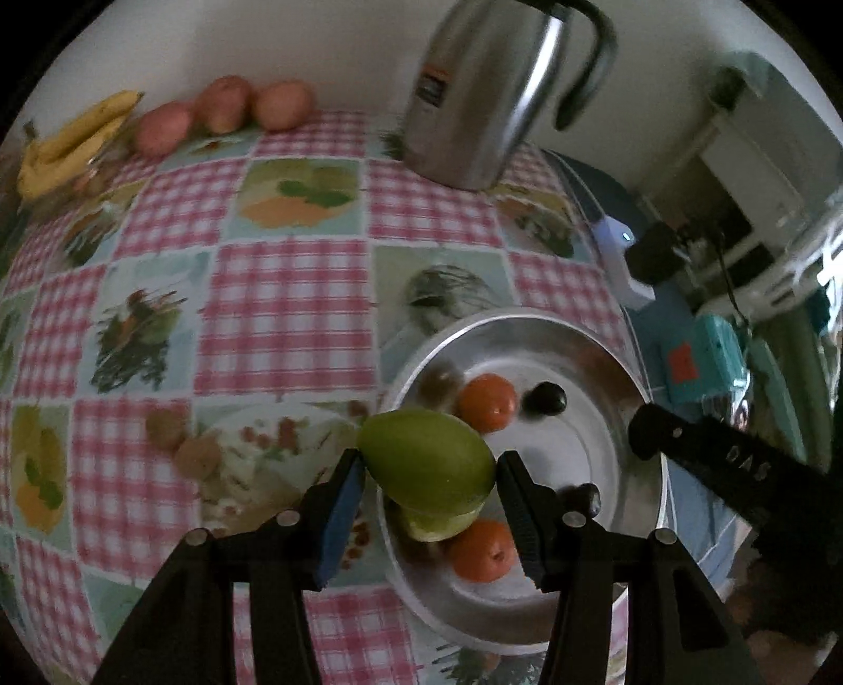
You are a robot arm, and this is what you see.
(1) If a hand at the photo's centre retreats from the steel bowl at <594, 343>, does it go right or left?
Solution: Left.
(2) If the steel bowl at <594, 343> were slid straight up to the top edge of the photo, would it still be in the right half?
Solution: Yes.
